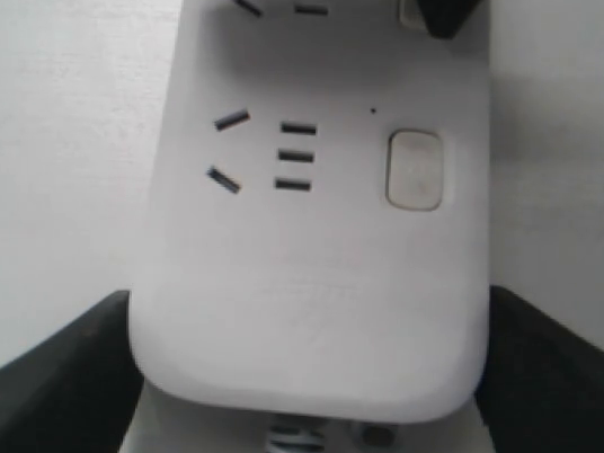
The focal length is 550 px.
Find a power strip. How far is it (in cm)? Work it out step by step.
Location: (307, 264)
Edge pixels: (151, 191), (488, 191)
Apparent span = 488 - 151 = 337 px
Physical span ≈ 6.9 cm
Distance = focal length * physical span / apparent span = 550 * 6.9 / 337 = 11.3 cm
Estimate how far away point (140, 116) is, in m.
0.153
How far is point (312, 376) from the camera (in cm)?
10.3
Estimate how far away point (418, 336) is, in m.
0.105
